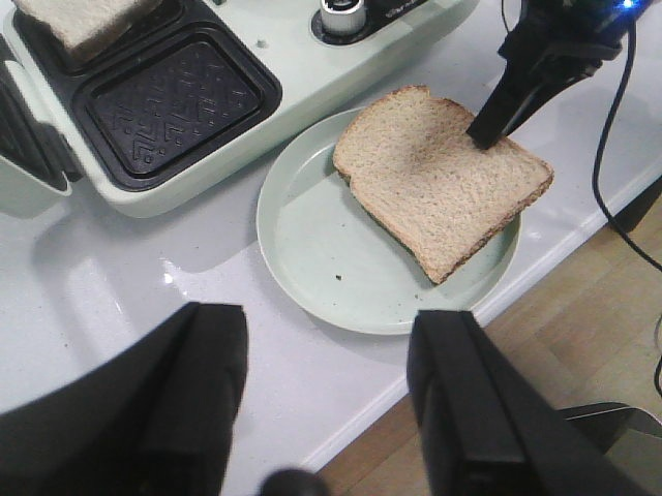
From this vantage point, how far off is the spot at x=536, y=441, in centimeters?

Approximately 7.4 cm

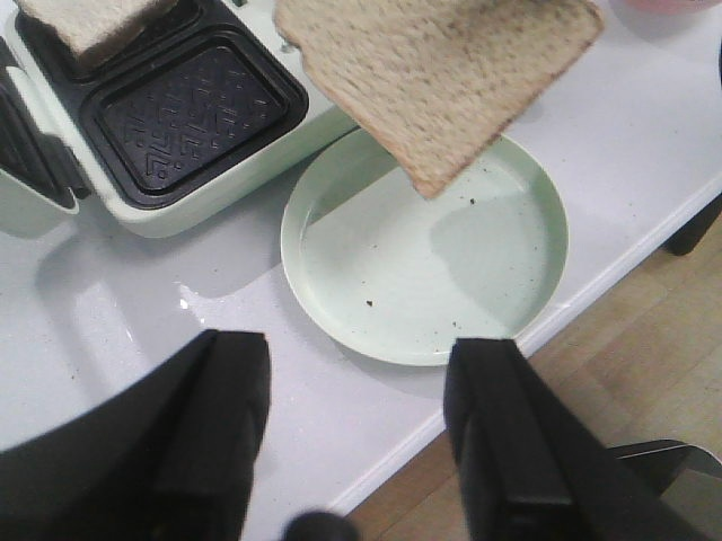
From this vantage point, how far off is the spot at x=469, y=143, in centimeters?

Approximately 24.4 cm

